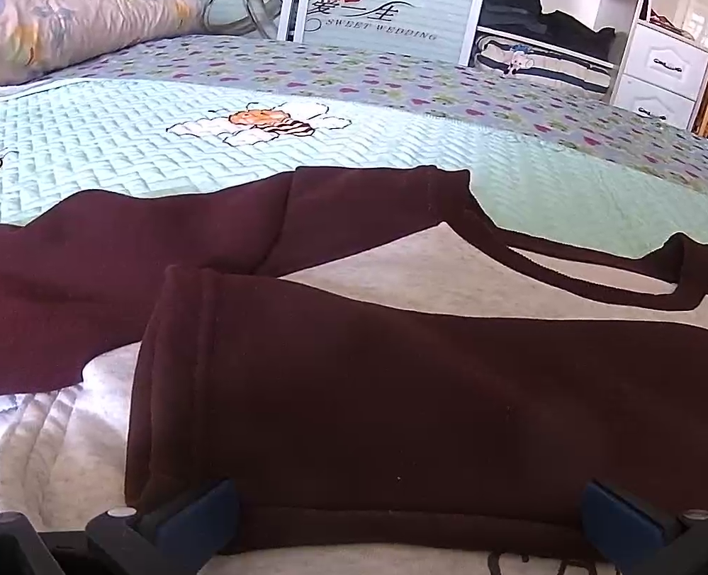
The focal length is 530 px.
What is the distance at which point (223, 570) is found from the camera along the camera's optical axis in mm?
115

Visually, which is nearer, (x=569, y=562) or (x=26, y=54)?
(x=569, y=562)

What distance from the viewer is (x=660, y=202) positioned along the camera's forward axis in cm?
49.2

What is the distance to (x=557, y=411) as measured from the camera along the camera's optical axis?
0.542ft

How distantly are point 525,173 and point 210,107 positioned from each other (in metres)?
0.34

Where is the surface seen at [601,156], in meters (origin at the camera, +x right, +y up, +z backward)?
(0.326, 0.186, -0.645)

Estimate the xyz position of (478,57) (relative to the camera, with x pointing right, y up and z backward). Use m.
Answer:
(0.492, 0.976, -2.032)

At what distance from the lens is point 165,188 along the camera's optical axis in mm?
346

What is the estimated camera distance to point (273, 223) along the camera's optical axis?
0.27 meters

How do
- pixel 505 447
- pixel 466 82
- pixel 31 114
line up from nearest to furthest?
pixel 505 447, pixel 31 114, pixel 466 82

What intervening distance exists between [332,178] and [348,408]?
17.5 cm

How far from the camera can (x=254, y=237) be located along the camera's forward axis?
10.17 inches

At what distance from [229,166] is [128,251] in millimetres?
170

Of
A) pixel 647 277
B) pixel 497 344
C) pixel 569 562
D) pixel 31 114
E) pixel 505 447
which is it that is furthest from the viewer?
pixel 31 114

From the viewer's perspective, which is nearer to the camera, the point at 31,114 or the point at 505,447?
the point at 505,447

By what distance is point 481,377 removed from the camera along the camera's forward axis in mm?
170

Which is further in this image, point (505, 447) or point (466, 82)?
point (466, 82)

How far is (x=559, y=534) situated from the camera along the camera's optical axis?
0.12 metres

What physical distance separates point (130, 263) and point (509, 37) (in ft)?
7.08

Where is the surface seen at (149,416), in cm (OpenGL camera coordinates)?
(-6.3, -3.7, -15.0)

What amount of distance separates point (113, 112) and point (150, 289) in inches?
15.86

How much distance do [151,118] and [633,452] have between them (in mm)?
523

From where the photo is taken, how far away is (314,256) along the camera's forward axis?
25.8cm
